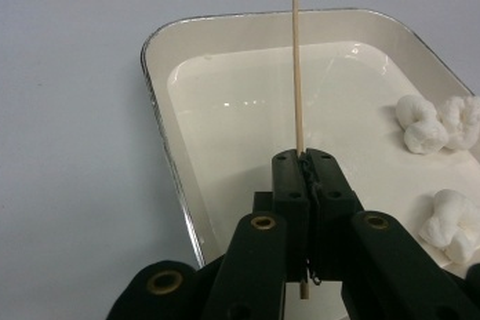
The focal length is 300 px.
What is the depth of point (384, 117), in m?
0.156
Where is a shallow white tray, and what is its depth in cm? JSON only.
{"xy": [217, 58], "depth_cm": 15.6}
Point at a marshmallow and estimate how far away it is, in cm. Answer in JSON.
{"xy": [462, 112], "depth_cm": 14.0}
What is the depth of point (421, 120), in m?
0.140
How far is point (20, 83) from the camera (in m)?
0.129
